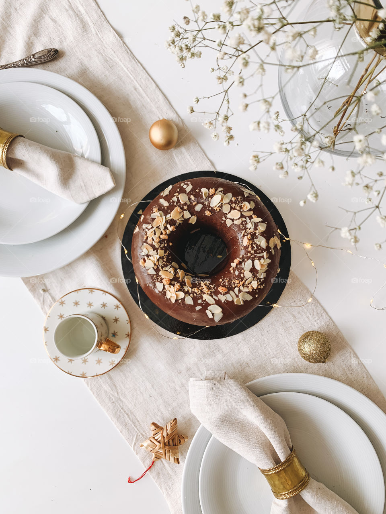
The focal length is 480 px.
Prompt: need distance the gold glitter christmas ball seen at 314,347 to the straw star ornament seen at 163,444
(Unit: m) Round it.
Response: Around 0.23 meters, point to point.

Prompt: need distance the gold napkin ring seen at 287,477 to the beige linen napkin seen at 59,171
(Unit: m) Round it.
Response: Around 0.47 meters, point to point.

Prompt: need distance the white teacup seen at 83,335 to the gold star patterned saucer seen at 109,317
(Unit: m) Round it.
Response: Around 0.04 meters, point to point.

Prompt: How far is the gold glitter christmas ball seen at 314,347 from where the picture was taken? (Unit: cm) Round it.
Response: It's 60 centimeters away.

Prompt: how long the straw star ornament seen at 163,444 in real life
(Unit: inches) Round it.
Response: About 4 inches.

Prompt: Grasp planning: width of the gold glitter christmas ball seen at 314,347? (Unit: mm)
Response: I'd estimate 43 millimeters.

